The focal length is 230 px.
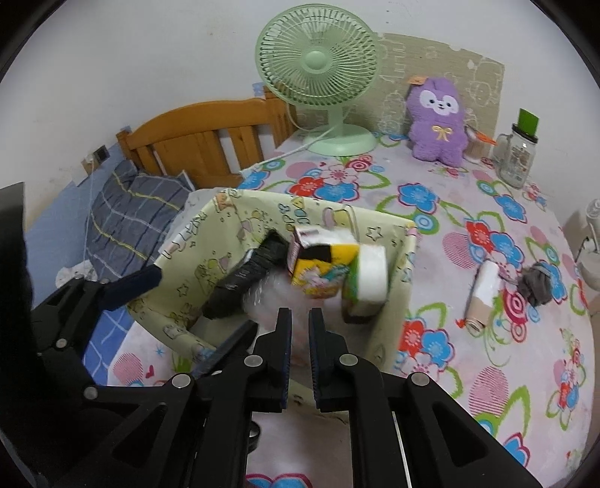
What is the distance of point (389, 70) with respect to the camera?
15.59 inches

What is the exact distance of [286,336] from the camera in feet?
0.321

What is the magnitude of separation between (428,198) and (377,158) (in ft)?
0.509

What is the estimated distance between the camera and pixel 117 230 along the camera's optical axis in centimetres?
70.9

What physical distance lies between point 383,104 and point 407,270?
54.4 centimetres

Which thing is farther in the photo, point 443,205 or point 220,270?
point 443,205

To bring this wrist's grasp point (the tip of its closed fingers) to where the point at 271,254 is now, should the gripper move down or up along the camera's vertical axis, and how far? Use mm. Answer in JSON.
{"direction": "up", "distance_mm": 39}

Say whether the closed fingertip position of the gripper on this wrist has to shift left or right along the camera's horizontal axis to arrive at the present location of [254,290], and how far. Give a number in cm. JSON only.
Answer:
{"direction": "left", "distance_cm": 3.9}

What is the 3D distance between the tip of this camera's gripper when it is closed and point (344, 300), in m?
0.074

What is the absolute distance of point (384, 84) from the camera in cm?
43.0

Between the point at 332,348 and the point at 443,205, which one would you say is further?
the point at 443,205

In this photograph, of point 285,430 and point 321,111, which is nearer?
point 285,430

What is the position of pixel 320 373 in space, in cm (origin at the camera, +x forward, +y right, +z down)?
(7.5, 0.8, 4.1)

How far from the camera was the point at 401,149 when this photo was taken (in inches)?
18.01

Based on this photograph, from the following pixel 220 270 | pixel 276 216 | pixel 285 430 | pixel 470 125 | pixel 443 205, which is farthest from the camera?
pixel 470 125

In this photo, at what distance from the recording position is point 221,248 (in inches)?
9.69

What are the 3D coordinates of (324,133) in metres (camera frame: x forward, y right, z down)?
(0.453, 0.058, -0.271)

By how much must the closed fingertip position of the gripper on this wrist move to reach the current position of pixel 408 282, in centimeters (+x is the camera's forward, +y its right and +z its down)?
(0.9, 7.1, -2.0)

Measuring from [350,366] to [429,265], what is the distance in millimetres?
233

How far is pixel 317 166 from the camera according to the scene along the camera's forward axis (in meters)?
0.433

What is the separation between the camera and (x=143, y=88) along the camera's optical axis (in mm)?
599

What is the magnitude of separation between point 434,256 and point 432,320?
0.298 ft

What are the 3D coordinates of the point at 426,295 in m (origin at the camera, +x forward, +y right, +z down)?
(0.230, 0.146, 0.044)

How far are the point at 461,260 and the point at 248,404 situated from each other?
301 mm

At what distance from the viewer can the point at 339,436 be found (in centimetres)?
15.6

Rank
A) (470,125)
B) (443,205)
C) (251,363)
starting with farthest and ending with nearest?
(470,125), (443,205), (251,363)

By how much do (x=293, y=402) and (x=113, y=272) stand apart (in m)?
0.852
